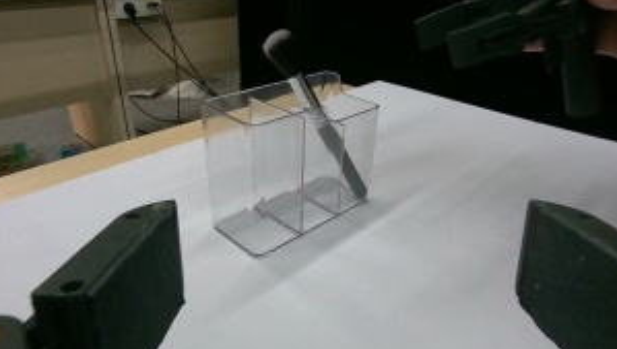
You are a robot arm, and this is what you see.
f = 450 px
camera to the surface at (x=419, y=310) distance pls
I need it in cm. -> 27.8 centimeters, roughly.
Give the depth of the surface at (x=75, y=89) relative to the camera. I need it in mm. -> Close to 1606 millimeters.
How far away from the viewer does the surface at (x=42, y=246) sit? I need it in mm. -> Roughly 327 millimeters from the viewpoint.
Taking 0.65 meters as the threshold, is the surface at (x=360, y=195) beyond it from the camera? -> No.
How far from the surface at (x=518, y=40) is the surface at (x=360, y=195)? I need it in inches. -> Close to 6.5 inches.
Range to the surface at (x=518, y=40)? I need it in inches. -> That's 11.2 inches.
